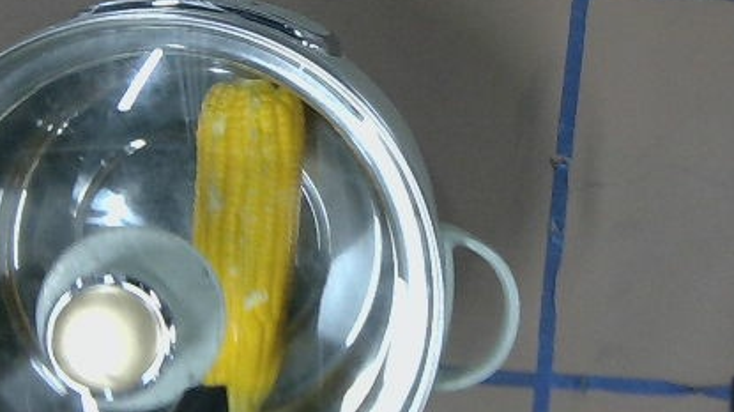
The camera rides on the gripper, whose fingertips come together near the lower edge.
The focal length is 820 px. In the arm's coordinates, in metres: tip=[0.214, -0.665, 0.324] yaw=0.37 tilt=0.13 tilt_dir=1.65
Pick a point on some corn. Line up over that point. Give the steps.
Corn: at (252, 122)
Going straight down, the gripper lands at: (428, 249)
Offset right in the image ≈ -0.079 m
Offset up in the image ≈ 0.055 m
Image right, in the arm's axes = (cos(yaw), sin(yaw)) = (cos(0.37), sin(0.37)) = (0.932, 0.362)
Image up, in the arm's axes = (-sin(yaw), cos(yaw)) = (-0.362, 0.932)
Move = offset right · image right + offset up · image up = -0.079 · (0.932, 0.362) + 0.055 · (-0.362, 0.932) = (-0.094, 0.023) m
Goal = tip + move = (0.214, -0.665) + (-0.094, 0.023) = (0.120, -0.642) m
Length of the move = √((-0.094)² + 0.023²) = 0.097 m
Lined up to begin with (within 0.02 m)? 0.097 ≥ 0.02, so no
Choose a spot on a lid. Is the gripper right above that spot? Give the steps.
Lid: at (30, 220)
Going straight down, the gripper lands at: (428, 249)
Offset right in the image ≈ -0.199 m
Offset up in the image ≈ 0.007 m
Image right, in the arm's axes = (cos(yaw), sin(yaw)) = (cos(0.37), sin(0.37)) = (0.932, 0.362)
Image up, in the arm's axes = (-sin(yaw), cos(yaw)) = (-0.362, 0.932)
Move = offset right · image right + offset up · image up = -0.199 · (0.932, 0.362) + 0.007 · (-0.362, 0.932) = (-0.188, -0.066) m
Goal = tip + move = (0.214, -0.665) + (-0.188, -0.066) = (0.026, -0.731) m
Length of the move = √((-0.188)² + (-0.066)²) = 0.199 m
Lined up (within 0.02 m)? 0.199 ≥ 0.02, so no
